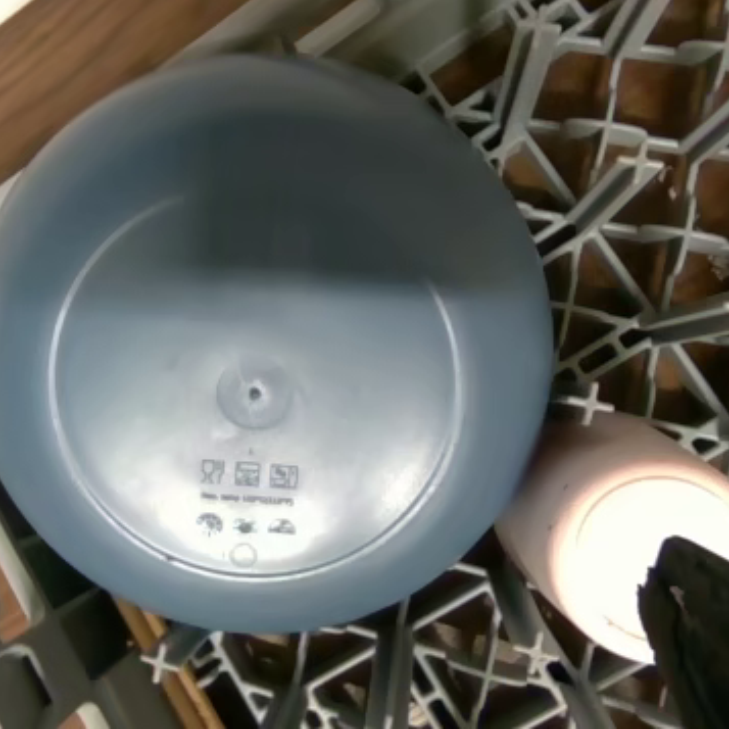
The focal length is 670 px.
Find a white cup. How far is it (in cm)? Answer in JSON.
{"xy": [621, 493], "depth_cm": 17.8}
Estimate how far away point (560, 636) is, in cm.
26.9
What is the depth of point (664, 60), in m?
0.273
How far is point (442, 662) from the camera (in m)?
0.275
